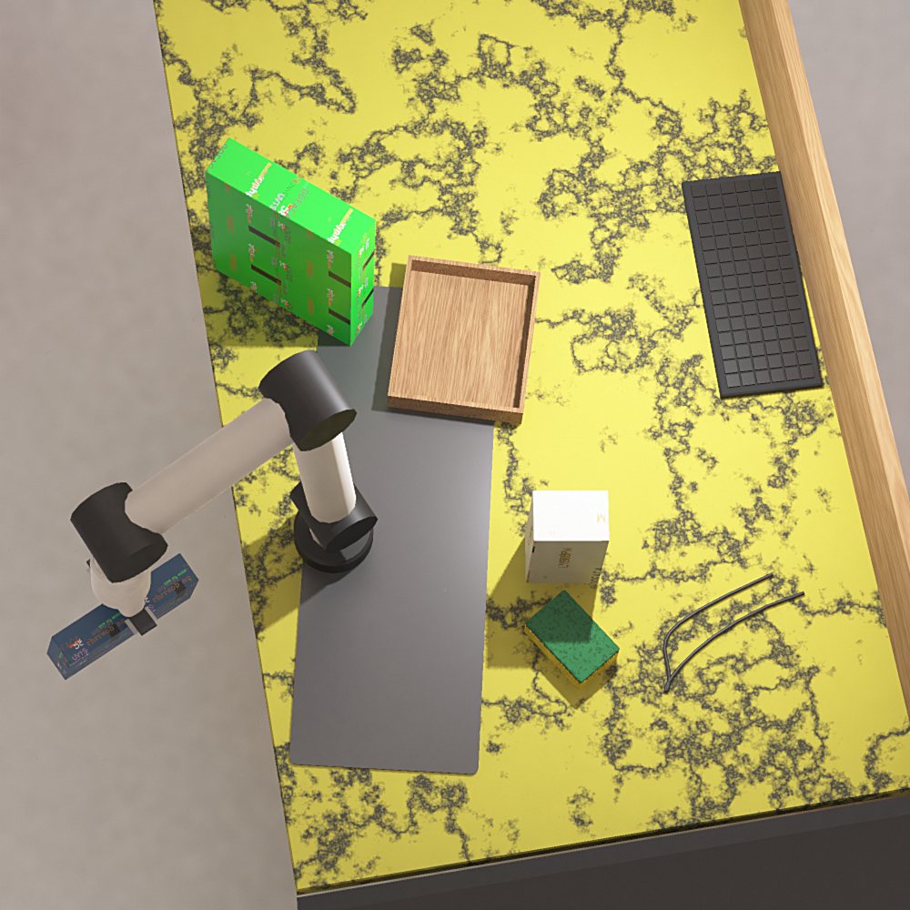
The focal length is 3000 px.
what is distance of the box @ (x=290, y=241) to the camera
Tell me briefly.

The box @ (x=290, y=241) sits about 3.60 metres away.

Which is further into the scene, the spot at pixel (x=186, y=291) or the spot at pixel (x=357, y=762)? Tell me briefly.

The spot at pixel (x=186, y=291) lies farther out.

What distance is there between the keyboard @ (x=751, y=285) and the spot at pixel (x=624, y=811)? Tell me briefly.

0.71 metres or so.

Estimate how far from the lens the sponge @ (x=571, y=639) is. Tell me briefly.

3.63 metres, roughly.

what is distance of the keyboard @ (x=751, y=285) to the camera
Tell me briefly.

It's roughly 3.83 metres from the lens.

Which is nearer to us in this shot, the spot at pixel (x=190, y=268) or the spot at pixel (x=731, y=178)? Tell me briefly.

the spot at pixel (x=731, y=178)

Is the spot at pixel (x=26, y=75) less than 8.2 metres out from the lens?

yes

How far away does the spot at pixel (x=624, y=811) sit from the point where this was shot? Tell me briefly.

Somewhere near 3.59 metres.

